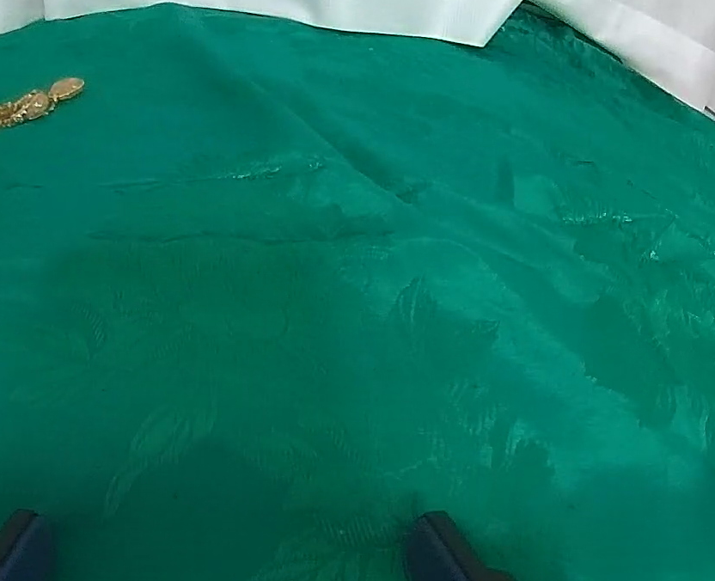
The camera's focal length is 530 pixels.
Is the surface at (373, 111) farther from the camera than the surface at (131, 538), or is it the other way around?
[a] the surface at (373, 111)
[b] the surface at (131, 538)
[a]
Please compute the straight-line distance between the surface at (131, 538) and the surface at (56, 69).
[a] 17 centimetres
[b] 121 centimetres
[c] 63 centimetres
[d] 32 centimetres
[d]
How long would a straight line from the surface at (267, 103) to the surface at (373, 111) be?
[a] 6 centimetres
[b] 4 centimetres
[a]
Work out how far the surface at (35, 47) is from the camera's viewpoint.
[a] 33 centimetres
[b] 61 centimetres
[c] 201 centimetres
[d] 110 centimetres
[a]
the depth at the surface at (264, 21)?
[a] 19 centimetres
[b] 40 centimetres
[b]
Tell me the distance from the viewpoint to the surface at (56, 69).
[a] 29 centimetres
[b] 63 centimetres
[a]
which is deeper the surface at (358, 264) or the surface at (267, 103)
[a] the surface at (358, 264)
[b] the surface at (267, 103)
[b]
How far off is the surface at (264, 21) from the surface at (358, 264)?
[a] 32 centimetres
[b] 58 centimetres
[a]
